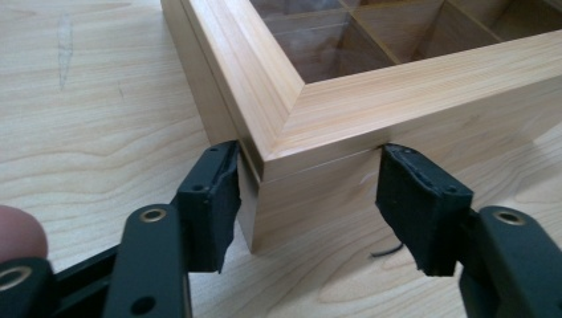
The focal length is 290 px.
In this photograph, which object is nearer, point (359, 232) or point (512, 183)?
point (359, 232)

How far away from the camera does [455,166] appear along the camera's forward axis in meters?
0.178

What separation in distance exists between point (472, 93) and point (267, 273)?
118 mm

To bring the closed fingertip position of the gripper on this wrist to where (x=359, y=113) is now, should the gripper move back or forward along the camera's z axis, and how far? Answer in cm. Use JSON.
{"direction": "back", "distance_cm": 2.4}

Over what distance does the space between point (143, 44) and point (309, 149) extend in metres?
0.205

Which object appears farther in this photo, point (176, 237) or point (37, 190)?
point (37, 190)

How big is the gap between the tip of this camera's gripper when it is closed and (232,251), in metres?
0.062

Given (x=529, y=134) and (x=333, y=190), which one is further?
(x=529, y=134)

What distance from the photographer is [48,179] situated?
15.4cm

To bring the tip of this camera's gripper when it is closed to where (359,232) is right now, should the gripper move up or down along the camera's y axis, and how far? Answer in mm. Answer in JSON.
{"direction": "down", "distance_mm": 34}

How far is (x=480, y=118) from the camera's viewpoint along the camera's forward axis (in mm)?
121

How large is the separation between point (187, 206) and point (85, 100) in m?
0.165

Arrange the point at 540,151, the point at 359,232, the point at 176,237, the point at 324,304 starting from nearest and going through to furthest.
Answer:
the point at 176,237, the point at 324,304, the point at 359,232, the point at 540,151

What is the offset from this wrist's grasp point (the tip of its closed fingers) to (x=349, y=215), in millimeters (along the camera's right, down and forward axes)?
(30, 25, 52)

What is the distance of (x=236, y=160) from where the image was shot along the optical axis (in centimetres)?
8.8

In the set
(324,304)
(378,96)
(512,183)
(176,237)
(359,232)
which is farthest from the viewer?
(512,183)

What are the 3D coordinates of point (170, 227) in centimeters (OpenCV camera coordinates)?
(-2.4, 1.5, 6.3)

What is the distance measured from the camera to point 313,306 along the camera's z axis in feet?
0.453

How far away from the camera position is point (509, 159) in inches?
8.20

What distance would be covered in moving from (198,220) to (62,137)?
0.150m

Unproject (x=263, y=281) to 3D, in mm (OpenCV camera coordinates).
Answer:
(-9, 60, 141)

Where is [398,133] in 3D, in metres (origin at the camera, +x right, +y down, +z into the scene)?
(0.039, -0.009, 0.095)

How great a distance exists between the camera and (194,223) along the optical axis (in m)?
0.072

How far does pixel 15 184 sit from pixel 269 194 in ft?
0.488

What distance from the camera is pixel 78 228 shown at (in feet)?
0.469

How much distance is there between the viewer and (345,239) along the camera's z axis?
15.8 cm

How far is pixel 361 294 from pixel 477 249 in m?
0.093
